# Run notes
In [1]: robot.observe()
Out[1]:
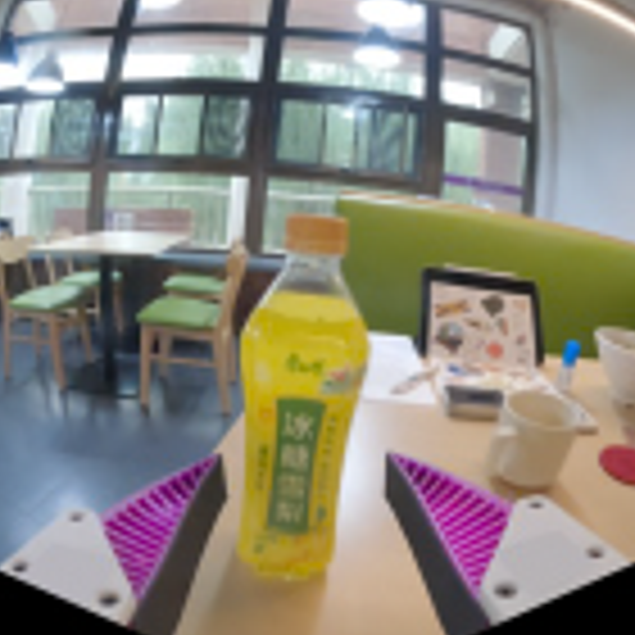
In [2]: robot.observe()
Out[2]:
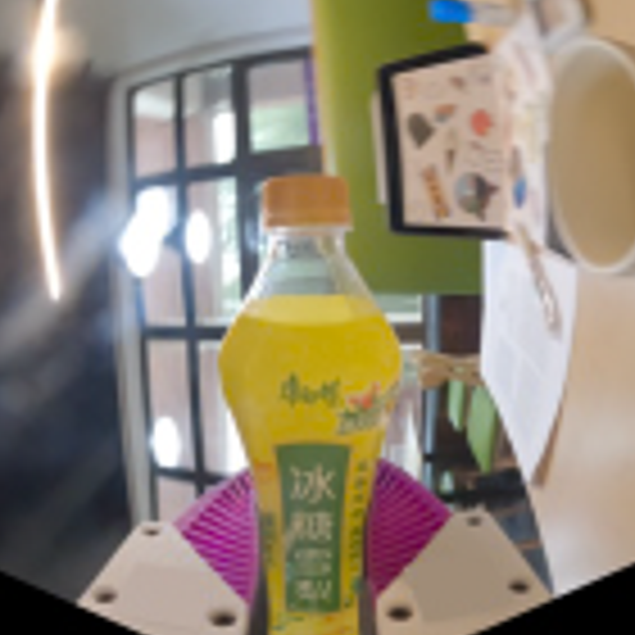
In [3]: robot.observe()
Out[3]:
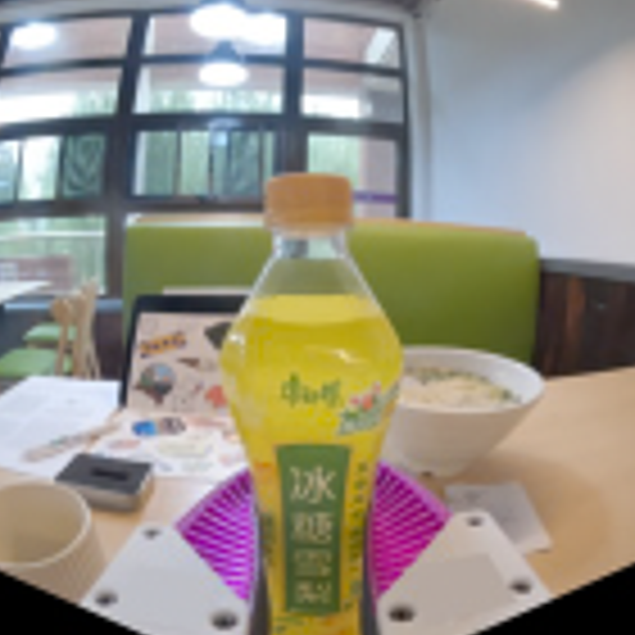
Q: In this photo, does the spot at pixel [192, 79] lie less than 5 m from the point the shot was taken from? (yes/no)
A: Yes
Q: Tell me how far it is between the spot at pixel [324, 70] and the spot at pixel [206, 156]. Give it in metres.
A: The actual distance between the spot at pixel [324, 70] and the spot at pixel [206, 156] is close to 1.21 m.
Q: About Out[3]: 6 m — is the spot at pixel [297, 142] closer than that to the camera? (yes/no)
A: Yes
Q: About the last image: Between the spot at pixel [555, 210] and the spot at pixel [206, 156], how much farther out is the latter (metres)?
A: The depth gap between the spot at pixel [555, 210] and the farther spot at pixel [206, 156] is 1.34 m.
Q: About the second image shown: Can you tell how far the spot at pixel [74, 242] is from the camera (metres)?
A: The distance from the camera to the spot at pixel [74, 242] is 2.69 m.
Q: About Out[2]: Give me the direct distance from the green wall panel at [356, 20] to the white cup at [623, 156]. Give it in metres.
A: The distance separating the green wall panel at [356, 20] and the white cup at [623, 156] is roughly 1.07 m.
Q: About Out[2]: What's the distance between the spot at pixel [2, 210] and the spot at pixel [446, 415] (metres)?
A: As the crow flies, the spot at pixel [2, 210] to the spot at pixel [446, 415] is 3.49 m.
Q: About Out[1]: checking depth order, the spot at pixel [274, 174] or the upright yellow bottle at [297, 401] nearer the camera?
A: Comparing how far the spot at pixel [274, 174] and the upright yellow bottle at [297, 401] are from the camera, the nearer is the upright yellow bottle at [297, 401].
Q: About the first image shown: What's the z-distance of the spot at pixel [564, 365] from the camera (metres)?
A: The spot at pixel [564, 365] sits 0.56 m from the camera.
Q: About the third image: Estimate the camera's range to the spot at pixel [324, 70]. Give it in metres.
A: From where the picture was taken, the spot at pixel [324, 70] is about 2.81 m away.
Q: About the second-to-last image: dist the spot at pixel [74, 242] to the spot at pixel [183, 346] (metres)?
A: distance from the spot at pixel [74, 242] to the spot at pixel [183, 346] is roughly 1.30 m
